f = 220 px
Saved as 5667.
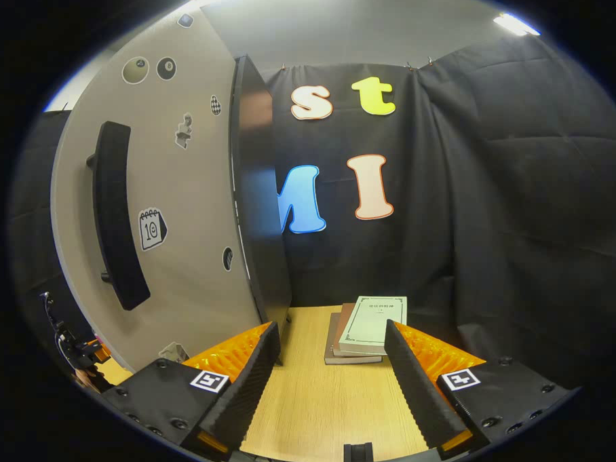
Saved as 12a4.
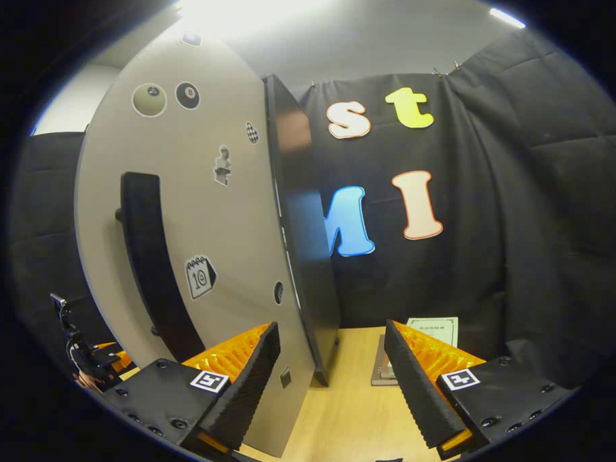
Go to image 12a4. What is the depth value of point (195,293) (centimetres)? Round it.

Approx. 18 centimetres

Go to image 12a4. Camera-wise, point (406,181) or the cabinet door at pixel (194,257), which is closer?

The cabinet door at pixel (194,257)

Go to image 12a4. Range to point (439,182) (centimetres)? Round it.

Approx. 68 centimetres

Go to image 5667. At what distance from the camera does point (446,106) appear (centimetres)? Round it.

Approx. 61 centimetres

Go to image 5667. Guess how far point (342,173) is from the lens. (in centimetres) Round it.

Approx. 80 centimetres

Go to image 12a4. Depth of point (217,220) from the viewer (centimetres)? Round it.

Approx. 23 centimetres

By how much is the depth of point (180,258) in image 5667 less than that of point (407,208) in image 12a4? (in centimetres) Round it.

51 centimetres

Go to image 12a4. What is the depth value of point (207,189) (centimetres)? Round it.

Approx. 22 centimetres

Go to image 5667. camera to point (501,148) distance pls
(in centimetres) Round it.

Approx. 44 centimetres

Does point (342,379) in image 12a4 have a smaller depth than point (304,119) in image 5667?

Yes

